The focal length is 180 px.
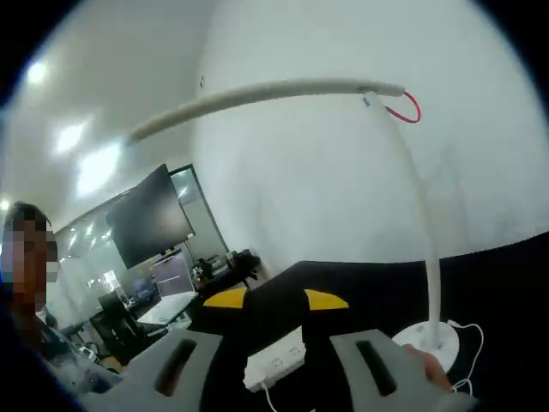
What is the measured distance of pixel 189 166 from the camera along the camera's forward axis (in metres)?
2.60

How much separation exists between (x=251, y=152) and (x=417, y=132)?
2.876ft

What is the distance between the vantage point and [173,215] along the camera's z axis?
65.5 cm

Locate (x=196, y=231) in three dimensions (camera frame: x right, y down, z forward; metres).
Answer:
(-1.187, 0.354, 2.529)

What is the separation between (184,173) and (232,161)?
1.68 metres

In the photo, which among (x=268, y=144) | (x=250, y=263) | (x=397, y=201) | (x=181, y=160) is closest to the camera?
(x=397, y=201)

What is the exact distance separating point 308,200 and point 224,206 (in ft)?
4.35

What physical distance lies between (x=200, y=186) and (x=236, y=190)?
143.6cm

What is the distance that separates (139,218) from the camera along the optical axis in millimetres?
665

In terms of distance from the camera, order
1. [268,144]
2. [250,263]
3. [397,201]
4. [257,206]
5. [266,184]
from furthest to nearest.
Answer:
[250,263], [257,206], [266,184], [268,144], [397,201]

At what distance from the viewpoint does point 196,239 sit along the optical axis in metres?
2.51

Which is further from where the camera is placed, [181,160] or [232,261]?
[181,160]

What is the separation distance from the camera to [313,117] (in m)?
0.60

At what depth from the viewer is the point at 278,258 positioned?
1294mm

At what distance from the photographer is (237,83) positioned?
86.3cm

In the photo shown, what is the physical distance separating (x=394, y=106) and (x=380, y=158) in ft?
0.54

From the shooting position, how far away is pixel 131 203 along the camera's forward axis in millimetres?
659

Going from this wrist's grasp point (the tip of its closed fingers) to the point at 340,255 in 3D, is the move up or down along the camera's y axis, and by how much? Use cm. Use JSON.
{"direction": "down", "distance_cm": 15.8}

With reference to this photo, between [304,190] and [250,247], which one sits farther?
[250,247]

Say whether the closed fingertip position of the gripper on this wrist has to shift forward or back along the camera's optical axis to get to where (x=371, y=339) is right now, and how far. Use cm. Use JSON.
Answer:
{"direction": "back", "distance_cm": 7.6}

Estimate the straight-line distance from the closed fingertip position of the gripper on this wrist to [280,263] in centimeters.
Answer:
121.6

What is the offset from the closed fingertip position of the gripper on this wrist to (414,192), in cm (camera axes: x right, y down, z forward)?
(38.7, -9.9, 28.0)

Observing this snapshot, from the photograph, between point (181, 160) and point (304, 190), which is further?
point (181, 160)

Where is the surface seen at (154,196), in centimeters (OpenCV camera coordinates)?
(-51.7, -4.6, 64.9)

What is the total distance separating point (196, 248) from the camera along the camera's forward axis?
2485 millimetres

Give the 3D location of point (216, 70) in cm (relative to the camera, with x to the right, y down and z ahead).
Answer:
(-42.5, -98.2, 97.4)

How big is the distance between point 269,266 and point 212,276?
21.94 inches
